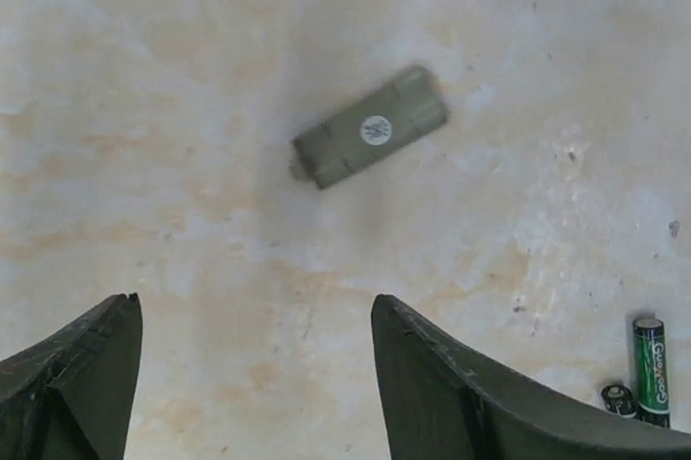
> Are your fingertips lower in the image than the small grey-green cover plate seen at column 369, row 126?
Yes.
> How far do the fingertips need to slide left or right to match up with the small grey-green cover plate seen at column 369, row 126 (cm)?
Probably 4.3 cm to the right.
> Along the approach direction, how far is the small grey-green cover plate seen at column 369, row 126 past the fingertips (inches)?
The small grey-green cover plate seen at column 369, row 126: 3.5 in.
